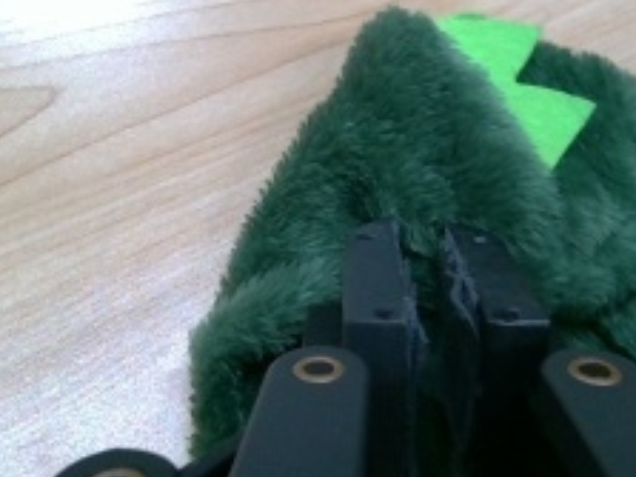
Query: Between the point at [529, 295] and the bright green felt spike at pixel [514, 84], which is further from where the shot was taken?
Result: The bright green felt spike at pixel [514, 84]
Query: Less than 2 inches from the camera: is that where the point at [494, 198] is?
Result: No
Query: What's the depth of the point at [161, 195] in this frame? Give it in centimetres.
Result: 11.6 centimetres
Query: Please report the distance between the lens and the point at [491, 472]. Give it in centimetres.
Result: 7.8 centimetres
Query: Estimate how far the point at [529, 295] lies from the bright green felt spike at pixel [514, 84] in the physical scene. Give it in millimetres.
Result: 42 millimetres
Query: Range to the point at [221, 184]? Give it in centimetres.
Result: 11.9 centimetres
